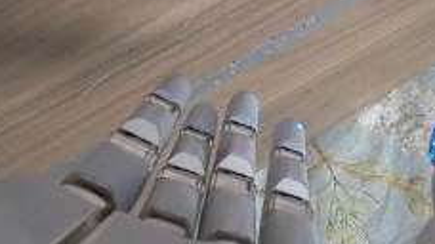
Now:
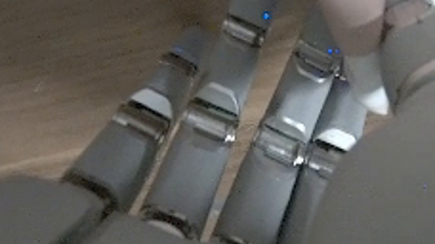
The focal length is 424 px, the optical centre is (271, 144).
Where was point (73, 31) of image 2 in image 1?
out of view
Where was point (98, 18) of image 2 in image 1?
out of view
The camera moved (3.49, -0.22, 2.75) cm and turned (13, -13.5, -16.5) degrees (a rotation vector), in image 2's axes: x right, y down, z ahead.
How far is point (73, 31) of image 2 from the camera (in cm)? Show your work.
Same point in image 1: out of view, so can't triangulate
Depth ≈ 17.3 cm
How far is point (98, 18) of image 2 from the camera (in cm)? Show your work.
Same point in image 1: out of view, so can't triangulate
Depth ≈ 17.0 cm
